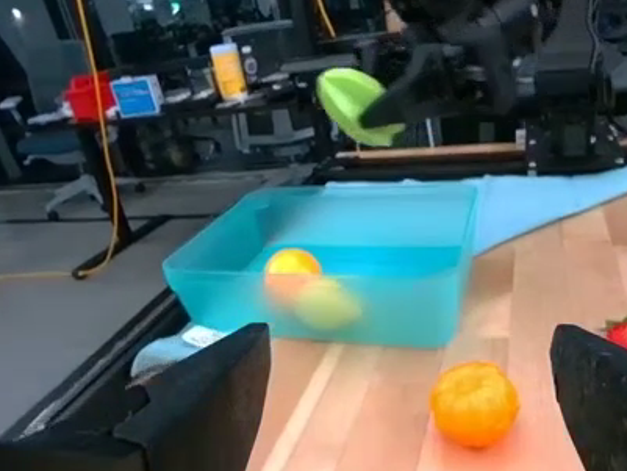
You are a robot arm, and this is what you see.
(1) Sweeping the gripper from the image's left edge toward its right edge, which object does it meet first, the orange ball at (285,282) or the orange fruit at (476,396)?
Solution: The orange ball.
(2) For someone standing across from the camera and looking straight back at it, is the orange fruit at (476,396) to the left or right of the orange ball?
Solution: Left.
